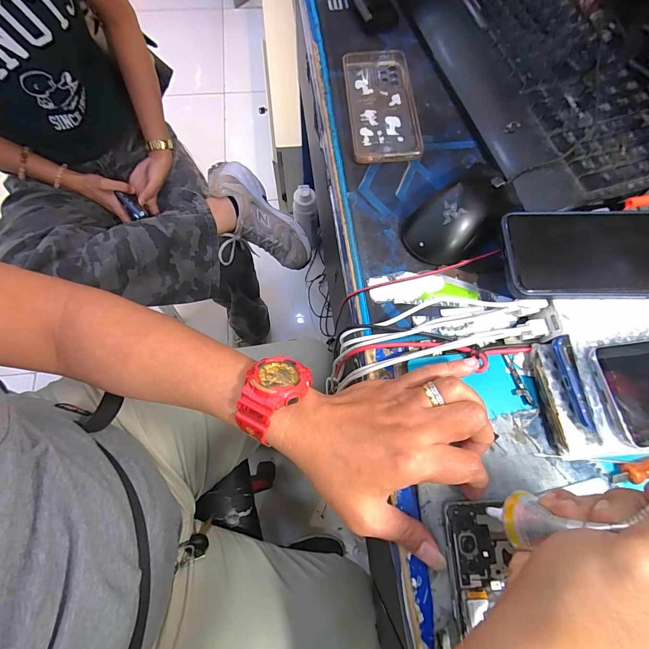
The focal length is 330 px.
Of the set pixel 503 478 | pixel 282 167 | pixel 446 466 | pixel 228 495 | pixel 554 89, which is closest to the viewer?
pixel 446 466

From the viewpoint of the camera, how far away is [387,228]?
34.2 centimetres

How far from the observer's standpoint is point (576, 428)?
257 millimetres

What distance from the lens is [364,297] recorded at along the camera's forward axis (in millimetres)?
316

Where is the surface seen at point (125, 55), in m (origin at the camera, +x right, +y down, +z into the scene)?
(-0.353, -0.476, 0.587)

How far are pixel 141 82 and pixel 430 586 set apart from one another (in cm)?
87.2

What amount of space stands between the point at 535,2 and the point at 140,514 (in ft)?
2.526

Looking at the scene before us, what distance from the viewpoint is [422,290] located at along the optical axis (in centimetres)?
31.3

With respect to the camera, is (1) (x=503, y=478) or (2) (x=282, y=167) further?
(2) (x=282, y=167)

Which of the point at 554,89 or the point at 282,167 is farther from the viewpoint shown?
the point at 282,167

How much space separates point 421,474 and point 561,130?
383mm

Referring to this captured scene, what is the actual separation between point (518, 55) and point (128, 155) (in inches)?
27.15

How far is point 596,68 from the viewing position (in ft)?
1.239

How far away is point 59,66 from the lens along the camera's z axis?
0.483 m

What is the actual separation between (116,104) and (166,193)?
0.529ft

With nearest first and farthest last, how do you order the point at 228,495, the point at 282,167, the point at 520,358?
the point at 520,358 < the point at 228,495 < the point at 282,167

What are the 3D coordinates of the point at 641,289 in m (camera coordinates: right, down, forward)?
(0.255, -0.028, 0.266)

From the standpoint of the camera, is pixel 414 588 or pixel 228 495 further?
pixel 228 495

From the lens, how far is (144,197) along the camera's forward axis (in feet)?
2.063

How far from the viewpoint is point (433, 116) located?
0.401 meters

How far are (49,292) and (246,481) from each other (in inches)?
16.52

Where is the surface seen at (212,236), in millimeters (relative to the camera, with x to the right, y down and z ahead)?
(-220, -173, 653)

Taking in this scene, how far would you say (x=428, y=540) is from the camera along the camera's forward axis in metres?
0.237
